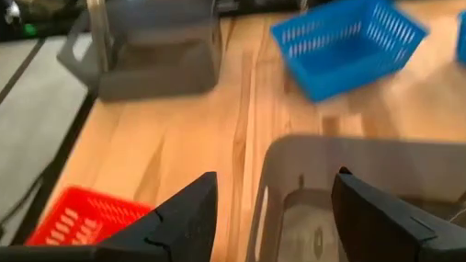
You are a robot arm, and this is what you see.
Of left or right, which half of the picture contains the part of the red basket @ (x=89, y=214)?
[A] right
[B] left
[B]
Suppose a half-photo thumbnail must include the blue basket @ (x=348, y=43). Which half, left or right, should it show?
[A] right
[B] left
[A]
